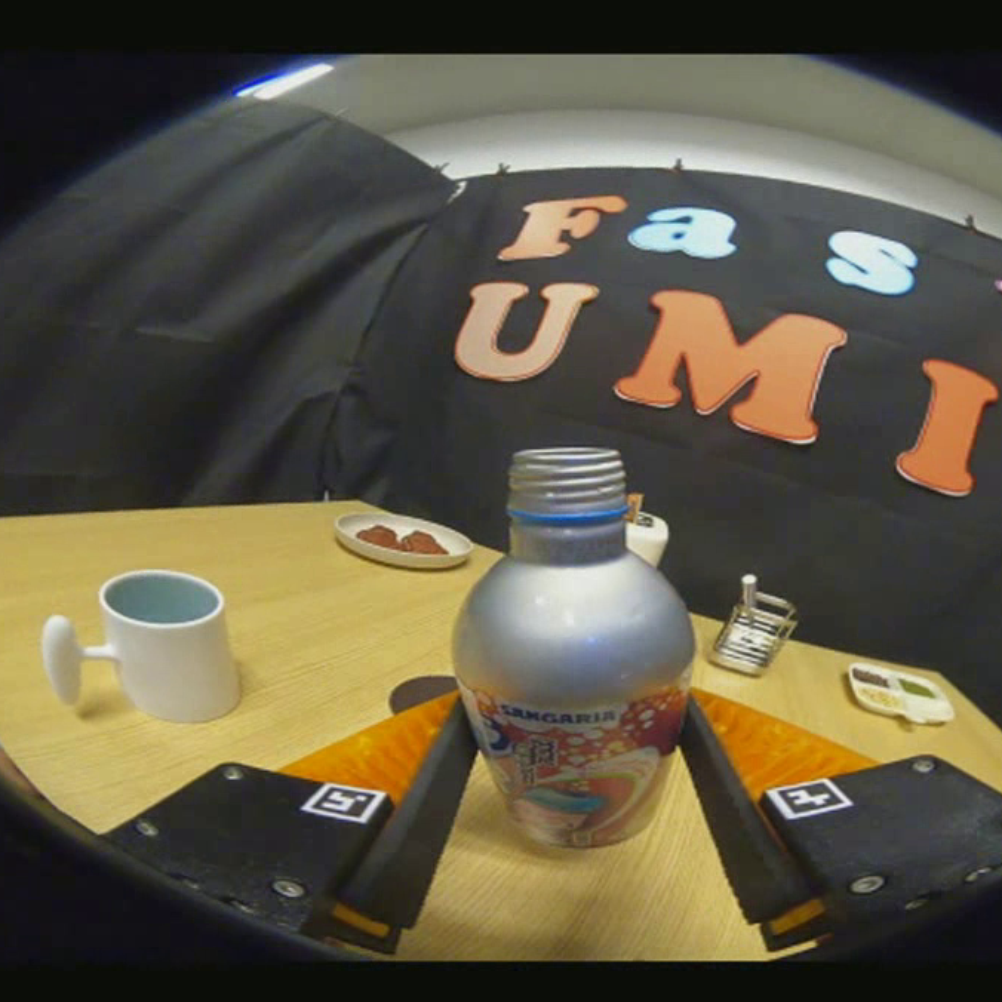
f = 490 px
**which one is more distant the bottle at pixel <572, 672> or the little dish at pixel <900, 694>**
The little dish

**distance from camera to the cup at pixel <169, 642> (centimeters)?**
About 19.5 centimeters

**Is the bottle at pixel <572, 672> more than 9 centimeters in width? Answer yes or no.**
No

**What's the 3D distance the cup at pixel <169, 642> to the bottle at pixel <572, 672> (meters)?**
About 0.242 meters

